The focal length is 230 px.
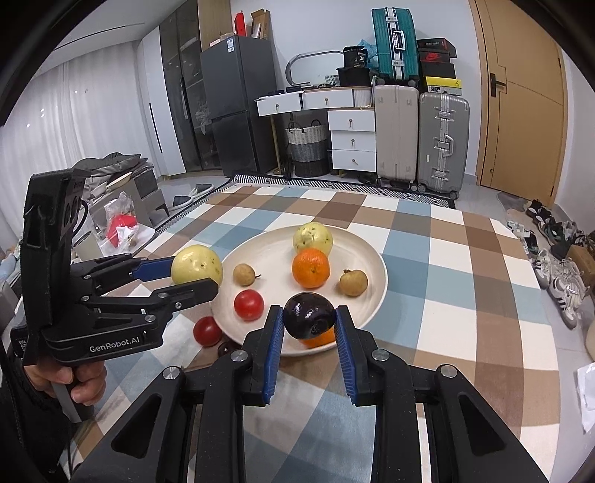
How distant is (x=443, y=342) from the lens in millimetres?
199

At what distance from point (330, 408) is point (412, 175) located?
7.021 feet

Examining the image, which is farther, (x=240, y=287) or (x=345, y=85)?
(x=345, y=85)

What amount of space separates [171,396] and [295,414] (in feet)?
0.495

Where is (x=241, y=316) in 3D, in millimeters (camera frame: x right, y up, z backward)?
(-74, -66, -239)

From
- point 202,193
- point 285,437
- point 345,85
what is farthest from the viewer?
point 202,193

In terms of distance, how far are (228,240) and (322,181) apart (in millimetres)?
1929

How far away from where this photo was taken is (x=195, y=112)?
222.4 centimetres

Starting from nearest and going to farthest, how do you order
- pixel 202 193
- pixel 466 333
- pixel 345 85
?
pixel 466 333
pixel 345 85
pixel 202 193

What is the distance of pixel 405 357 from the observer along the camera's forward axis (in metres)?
0.195

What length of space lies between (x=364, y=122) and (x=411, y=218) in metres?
1.721

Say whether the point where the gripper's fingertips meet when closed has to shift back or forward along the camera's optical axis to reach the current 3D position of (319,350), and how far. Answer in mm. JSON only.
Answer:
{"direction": "forward", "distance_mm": 56}

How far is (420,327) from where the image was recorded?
0.719ft

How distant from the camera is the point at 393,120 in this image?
160.3 cm

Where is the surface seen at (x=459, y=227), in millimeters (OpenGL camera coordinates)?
(282, 55, -357)

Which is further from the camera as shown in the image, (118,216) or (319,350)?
(118,216)

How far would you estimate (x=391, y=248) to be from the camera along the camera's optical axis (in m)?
0.332

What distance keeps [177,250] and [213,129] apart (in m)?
2.443

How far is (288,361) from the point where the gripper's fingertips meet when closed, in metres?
0.107

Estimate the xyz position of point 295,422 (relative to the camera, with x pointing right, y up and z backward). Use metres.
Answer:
(-0.011, -0.143, -0.159)

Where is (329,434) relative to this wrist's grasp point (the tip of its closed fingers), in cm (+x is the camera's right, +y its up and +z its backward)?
(1.6, -11.1, -1.8)

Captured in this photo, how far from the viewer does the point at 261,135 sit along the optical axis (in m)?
2.077

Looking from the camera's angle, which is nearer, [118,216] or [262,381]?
[262,381]

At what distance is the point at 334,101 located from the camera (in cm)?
159.5

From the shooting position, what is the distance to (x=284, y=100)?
1654 millimetres

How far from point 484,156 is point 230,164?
290.4 centimetres

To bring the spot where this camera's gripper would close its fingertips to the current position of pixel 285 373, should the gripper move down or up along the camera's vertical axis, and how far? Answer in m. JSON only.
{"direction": "down", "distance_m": 0.076}
